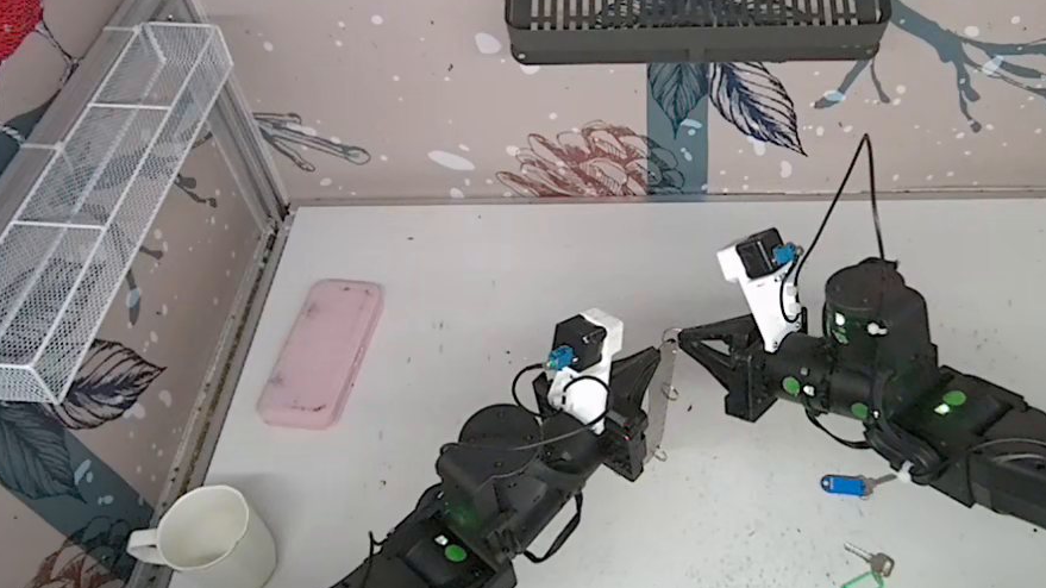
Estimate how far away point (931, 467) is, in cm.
59.2
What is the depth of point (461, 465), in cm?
57.8
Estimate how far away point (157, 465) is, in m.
1.02
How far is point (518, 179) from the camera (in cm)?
128.2
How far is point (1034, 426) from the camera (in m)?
0.58
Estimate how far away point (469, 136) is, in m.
1.22
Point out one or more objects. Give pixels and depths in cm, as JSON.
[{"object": "green tagged key", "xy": [862, 587], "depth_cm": 88.3}, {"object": "blue tagged key", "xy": [857, 487], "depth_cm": 95.2}, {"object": "pink plastic case", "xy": [311, 383], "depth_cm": 103.0}, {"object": "white wire mesh shelf", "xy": [118, 144], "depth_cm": 87.9}]
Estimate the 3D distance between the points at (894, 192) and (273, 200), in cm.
92.0
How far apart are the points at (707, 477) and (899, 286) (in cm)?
42.4
